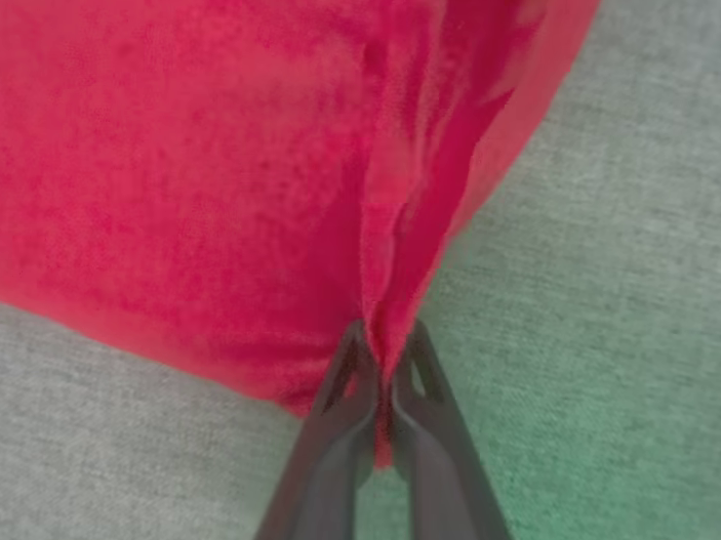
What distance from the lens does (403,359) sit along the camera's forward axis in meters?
0.09

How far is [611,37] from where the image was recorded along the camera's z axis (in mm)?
97

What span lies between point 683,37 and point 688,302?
0.05m

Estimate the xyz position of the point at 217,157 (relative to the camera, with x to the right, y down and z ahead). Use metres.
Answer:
(-0.027, -0.022, 0.096)

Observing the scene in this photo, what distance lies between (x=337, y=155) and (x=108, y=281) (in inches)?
2.03

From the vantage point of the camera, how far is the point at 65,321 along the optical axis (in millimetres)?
104

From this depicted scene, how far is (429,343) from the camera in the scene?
87mm

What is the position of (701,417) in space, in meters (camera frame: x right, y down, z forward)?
(0.066, 0.029, 0.097)

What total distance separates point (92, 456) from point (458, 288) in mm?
85

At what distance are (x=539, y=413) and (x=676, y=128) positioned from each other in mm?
63

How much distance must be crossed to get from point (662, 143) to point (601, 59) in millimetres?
21

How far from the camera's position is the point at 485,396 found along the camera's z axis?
3.97 inches

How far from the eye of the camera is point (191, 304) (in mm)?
99

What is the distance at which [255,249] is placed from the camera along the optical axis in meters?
0.10

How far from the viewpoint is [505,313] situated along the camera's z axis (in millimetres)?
101

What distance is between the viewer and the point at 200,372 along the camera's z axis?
10.0 centimetres

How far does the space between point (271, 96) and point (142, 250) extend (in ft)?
0.13

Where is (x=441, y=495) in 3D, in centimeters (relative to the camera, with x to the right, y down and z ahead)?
(1.0, 2.8, 6.3)
